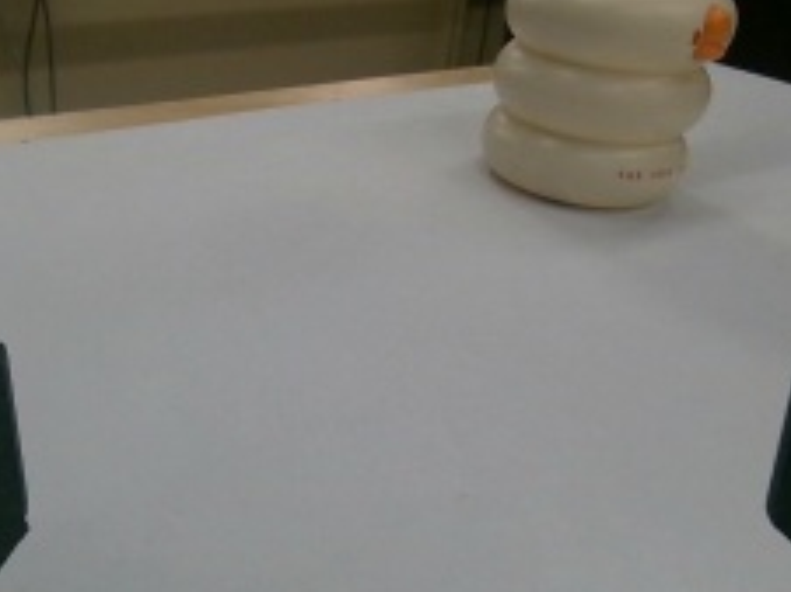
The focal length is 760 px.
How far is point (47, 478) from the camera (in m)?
0.20
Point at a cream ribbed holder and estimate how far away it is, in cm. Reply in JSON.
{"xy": [600, 75], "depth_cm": 34.0}
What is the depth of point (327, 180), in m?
0.38
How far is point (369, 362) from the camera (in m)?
0.26
